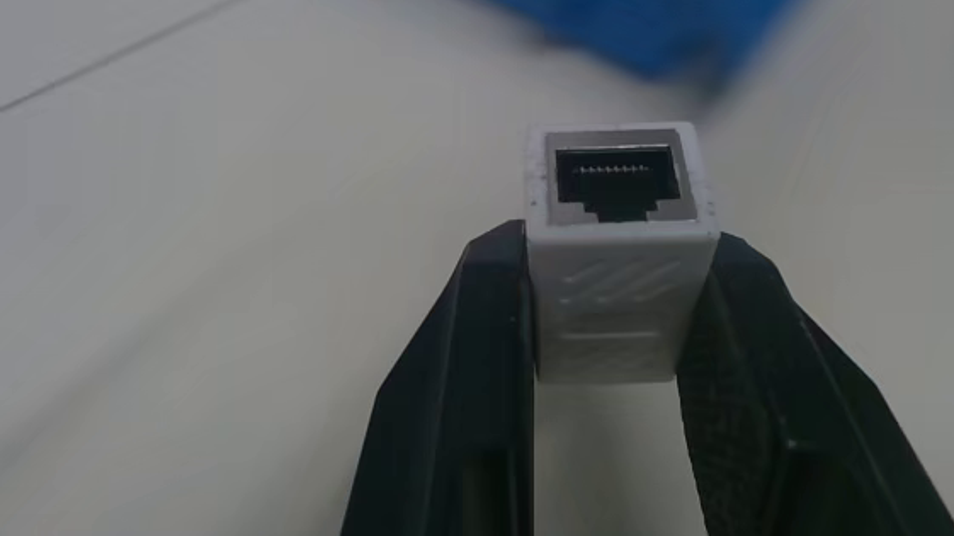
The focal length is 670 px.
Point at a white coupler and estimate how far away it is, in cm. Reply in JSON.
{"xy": [618, 237], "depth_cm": 7.3}
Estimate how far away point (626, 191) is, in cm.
7.8
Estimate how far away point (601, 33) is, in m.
0.183
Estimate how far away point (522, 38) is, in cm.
20.2
